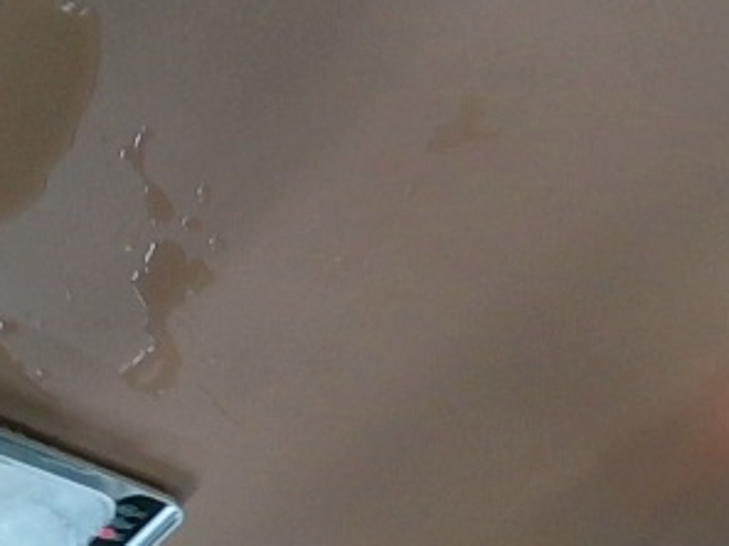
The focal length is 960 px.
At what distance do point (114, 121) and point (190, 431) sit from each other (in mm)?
238

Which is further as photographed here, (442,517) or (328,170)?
(442,517)

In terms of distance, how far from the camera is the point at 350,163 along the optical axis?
1.783 ft

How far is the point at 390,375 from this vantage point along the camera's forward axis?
2.128 feet

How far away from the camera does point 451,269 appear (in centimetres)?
60.0

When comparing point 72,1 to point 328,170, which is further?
point 328,170

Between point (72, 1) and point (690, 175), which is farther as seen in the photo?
point (690, 175)

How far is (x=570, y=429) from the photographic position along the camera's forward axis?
27.94 inches

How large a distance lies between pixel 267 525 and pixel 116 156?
0.337 m

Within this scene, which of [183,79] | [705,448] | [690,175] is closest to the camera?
[183,79]

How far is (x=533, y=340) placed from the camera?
647 millimetres

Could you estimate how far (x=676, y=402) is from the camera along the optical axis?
2.328 ft

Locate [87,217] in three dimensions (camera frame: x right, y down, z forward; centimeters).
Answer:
(-15.3, -3.0, 54.2)

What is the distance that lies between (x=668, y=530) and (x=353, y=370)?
36.4 centimetres

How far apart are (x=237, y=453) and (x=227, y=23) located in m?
0.316

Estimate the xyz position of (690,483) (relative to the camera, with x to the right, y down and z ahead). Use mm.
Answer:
(274, 177, 775)

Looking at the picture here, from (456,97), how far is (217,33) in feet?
0.428

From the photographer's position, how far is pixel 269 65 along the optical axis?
0.502 m

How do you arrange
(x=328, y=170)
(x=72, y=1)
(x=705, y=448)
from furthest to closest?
1. (x=705, y=448)
2. (x=328, y=170)
3. (x=72, y=1)

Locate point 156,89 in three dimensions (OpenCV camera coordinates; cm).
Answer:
(-10.5, -9.2, 50.2)

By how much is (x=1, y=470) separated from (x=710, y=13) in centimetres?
49.8

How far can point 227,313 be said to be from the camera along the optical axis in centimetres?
59.8

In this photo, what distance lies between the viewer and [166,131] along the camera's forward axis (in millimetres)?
517
